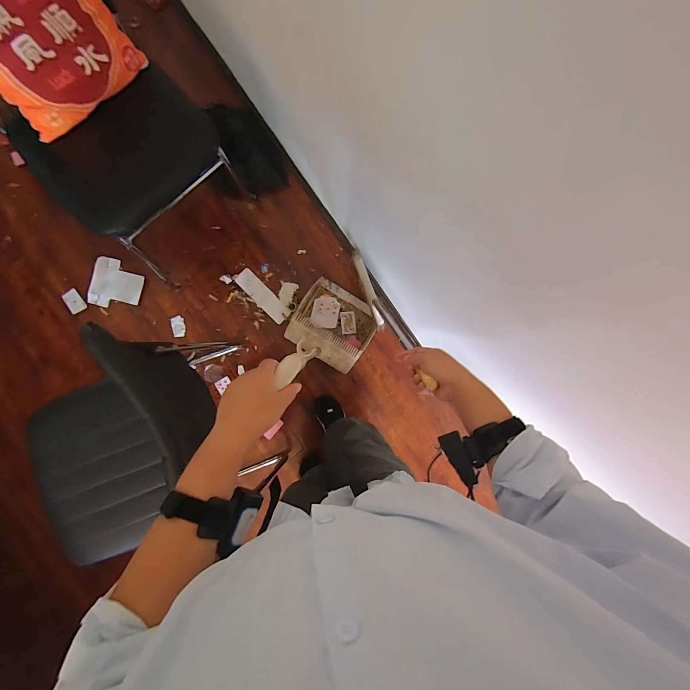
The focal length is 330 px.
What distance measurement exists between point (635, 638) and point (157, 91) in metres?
1.215

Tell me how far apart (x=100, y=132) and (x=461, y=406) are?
3.443 ft

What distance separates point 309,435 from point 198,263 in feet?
2.470

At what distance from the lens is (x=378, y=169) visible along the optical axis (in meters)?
0.789

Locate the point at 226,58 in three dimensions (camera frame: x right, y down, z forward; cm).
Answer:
(-40.8, -98.3, 114.8)

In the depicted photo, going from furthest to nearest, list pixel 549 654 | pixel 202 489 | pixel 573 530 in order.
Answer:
pixel 202 489 → pixel 573 530 → pixel 549 654

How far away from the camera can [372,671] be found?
169 mm

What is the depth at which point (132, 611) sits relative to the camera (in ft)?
0.874

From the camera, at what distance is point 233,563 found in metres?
0.274

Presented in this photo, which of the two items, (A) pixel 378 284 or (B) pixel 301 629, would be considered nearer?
(B) pixel 301 629

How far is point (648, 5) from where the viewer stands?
38.0 cm

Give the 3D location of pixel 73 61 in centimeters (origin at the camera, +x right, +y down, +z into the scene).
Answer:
(-58.6, -61.1, 72.1)

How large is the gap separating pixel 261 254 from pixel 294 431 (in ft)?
2.231

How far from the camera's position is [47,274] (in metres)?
1.179

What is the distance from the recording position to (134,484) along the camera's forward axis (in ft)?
2.783

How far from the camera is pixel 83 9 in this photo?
0.692 m

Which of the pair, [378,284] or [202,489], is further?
[378,284]

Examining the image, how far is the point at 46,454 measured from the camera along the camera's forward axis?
80.5 centimetres

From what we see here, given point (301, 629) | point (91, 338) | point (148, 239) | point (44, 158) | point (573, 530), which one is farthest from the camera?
point (148, 239)

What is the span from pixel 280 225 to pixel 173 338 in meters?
0.564

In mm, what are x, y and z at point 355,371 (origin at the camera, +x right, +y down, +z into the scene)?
(38, 99, 1257)

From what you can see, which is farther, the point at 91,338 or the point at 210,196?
the point at 210,196

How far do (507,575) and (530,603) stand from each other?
0.017 metres
